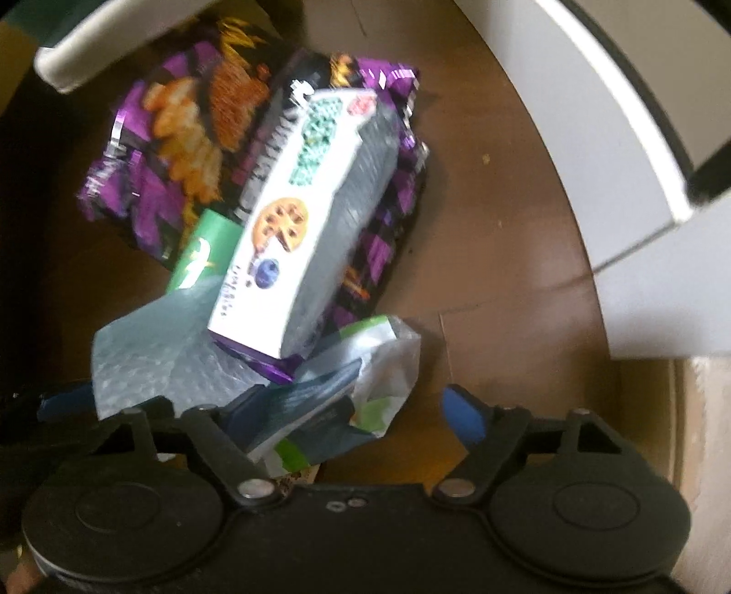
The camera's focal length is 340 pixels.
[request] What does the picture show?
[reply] A black gripper is above a brown wooden floor with a pile of snack packages and plastic wrappers, including a purple and black bag and a white package with a cookie on it.
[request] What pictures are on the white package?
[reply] A cookie and a blueberry
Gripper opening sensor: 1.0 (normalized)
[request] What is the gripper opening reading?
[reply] The gripper opening reading is 1.0 (normalized).
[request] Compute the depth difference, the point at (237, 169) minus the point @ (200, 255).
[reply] Around 0.039 m.
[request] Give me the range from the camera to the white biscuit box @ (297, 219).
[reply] Around 0.182 m.
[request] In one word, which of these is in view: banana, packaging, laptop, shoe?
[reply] Packaging
